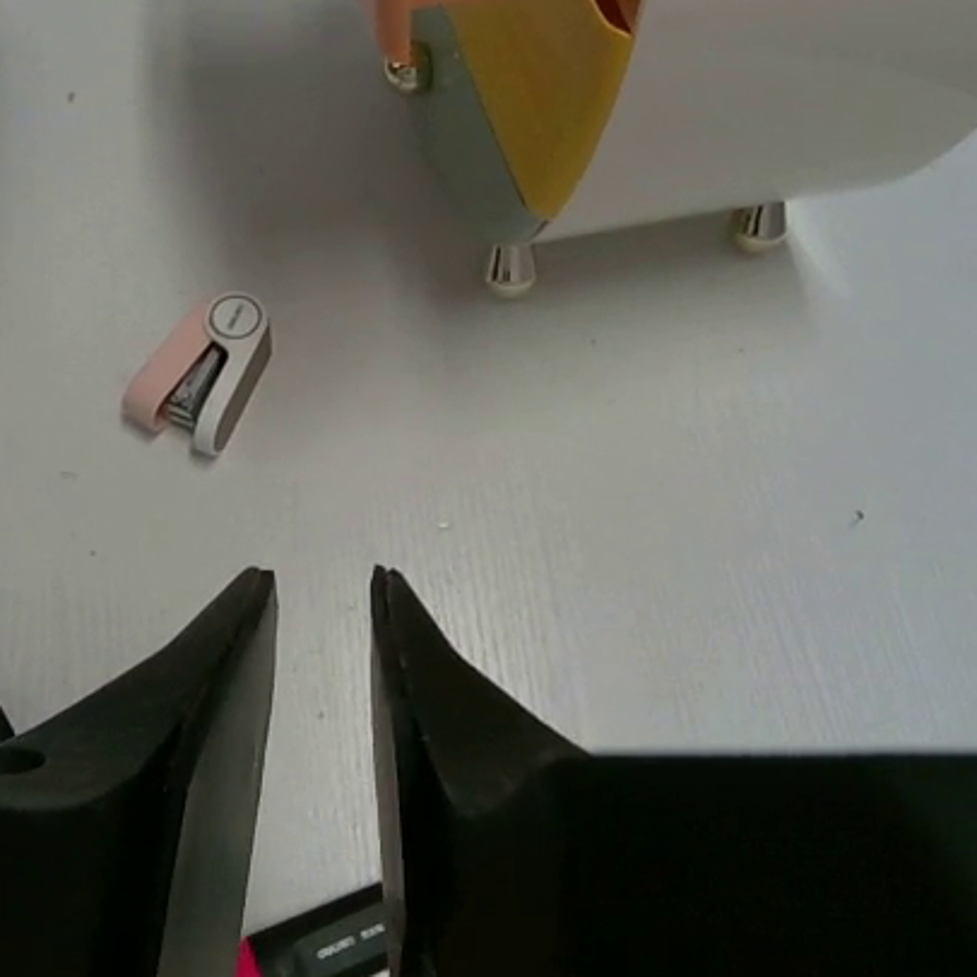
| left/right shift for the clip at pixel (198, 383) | 60 mm to the left |
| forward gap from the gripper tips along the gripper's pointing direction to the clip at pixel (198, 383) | 188 mm |
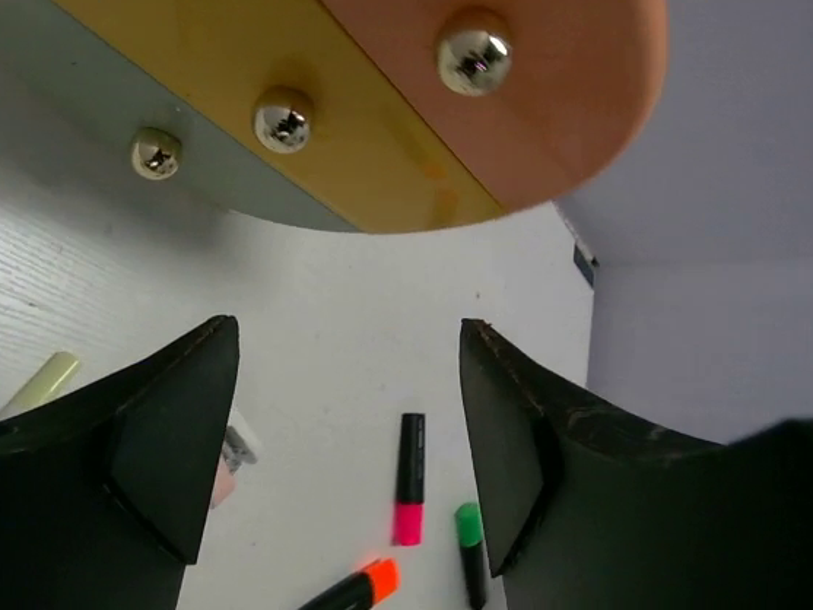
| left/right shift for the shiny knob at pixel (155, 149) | 85 mm to the left |
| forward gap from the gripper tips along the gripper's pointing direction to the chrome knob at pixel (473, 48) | 60 mm |
